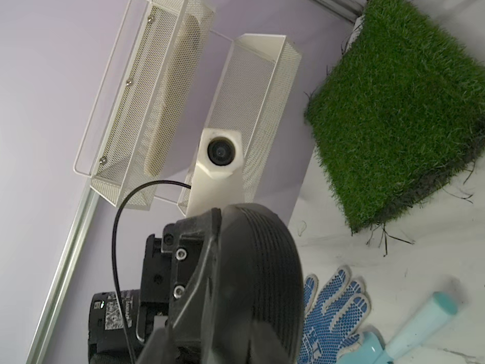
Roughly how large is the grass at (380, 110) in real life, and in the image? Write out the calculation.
True size: about 28.2 cm
Opposite edges: (319, 159), (463, 46)
Size in the image = sqrt((463 - 319)^2 + (159 - 46)^2) = 183 px
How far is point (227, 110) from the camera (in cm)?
66.7
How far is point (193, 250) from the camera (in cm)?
21.5
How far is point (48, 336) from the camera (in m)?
0.655
